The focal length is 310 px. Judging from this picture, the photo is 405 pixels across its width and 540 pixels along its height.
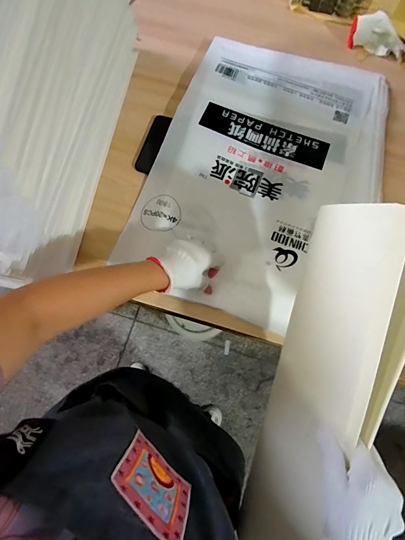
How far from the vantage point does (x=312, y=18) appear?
2.681 ft

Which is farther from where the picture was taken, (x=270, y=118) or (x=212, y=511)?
(x=270, y=118)

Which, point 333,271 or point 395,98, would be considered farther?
point 395,98

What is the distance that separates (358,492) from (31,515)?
0.311 meters

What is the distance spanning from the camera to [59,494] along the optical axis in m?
0.213

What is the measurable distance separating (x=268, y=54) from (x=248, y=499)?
90.9cm

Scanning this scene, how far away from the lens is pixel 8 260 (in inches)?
16.31

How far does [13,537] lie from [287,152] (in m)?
0.709

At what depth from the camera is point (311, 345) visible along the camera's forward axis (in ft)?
1.374

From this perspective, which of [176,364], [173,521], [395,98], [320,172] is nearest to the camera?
[173,521]

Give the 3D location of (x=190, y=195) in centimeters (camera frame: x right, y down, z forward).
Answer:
(-2.4, -14.9, 62.6)

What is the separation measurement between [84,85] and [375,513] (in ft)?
2.324

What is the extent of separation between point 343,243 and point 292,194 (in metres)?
0.284

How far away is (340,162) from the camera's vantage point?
66.7 centimetres

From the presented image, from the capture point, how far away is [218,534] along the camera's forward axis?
29.4 centimetres

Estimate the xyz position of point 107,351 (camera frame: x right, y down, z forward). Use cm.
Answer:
(-40.4, 34.8, 132.6)

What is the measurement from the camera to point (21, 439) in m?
0.236

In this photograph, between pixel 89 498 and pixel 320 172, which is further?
pixel 320 172

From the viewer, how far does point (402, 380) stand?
0.586 meters

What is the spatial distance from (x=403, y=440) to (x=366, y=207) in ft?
4.082

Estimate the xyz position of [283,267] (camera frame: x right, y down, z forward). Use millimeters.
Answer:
(154, -4, 593)

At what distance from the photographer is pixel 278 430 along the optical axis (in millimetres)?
449

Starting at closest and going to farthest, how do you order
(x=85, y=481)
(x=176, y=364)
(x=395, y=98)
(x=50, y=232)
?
1. (x=85, y=481)
2. (x=50, y=232)
3. (x=395, y=98)
4. (x=176, y=364)
